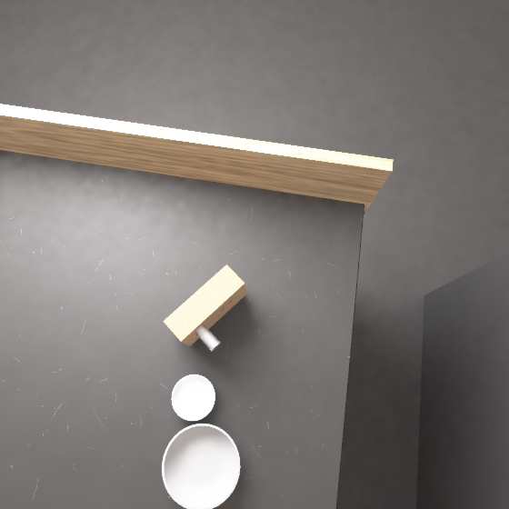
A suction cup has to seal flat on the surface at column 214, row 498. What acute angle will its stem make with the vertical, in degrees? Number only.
48

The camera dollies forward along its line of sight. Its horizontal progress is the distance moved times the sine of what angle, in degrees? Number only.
18

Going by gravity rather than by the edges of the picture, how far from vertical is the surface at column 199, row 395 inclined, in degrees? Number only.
90

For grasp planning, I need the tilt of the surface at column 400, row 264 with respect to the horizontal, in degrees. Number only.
0

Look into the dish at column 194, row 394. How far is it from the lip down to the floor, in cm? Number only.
1

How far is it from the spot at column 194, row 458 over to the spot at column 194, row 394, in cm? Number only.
9

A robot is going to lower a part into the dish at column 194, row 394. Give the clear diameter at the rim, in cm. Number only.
6

